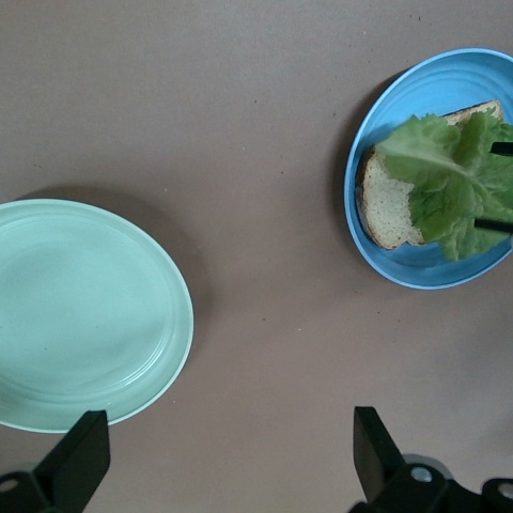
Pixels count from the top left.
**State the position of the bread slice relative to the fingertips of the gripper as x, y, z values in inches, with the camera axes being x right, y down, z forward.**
(4.3, -4.6, 6.9)

